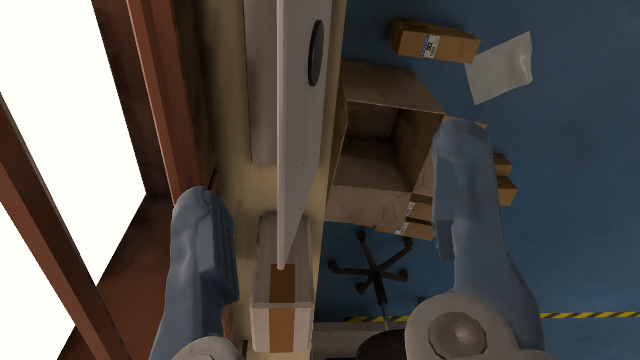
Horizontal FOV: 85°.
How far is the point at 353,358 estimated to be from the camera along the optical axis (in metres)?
2.095

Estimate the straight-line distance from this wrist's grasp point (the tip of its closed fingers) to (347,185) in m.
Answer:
1.032

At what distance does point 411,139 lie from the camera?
4.040 ft

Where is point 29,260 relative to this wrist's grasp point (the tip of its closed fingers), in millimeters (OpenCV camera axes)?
(-131, 36, 33)

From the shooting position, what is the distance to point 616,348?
8.930 ft

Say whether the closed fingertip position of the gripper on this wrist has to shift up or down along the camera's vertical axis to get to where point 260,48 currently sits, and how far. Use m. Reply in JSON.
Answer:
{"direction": "up", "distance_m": 0.093}

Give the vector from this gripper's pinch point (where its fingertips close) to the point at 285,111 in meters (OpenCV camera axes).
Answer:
(-0.017, -0.030, 0.031)

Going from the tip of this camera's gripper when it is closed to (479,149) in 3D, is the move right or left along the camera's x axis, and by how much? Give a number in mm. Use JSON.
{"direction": "right", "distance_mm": 42}

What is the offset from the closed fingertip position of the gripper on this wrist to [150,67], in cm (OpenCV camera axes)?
(-7.2, -4.6, 2.3)

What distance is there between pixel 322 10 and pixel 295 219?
0.422 ft

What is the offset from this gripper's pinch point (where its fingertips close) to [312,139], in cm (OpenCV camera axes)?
(-0.7, -2.8, 12.5)

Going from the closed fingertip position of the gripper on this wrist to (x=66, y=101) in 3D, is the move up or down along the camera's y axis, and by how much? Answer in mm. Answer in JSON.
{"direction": "up", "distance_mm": 40}

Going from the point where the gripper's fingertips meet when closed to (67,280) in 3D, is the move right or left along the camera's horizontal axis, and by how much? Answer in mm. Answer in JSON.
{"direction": "left", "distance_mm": 67}

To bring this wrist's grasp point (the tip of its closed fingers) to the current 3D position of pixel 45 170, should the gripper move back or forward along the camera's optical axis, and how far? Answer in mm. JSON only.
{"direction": "forward", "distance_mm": 42}

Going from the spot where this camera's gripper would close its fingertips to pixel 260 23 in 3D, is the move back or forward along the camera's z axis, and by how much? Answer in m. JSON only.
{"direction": "forward", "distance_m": 0.117}

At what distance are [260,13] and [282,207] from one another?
0.138m

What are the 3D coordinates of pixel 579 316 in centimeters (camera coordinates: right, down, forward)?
(178.1, 93.7, 240.6)

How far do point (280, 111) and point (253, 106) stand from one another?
0.428ft

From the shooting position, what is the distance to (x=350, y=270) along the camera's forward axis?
1834mm

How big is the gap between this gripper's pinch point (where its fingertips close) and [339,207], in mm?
1048
